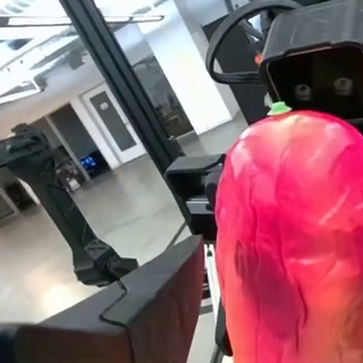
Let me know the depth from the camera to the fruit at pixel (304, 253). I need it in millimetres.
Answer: 93 millimeters
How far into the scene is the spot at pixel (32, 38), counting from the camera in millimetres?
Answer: 5123 millimeters
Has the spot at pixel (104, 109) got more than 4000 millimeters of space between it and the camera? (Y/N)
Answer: Y
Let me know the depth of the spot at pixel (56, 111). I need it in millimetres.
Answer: 5451 millimeters
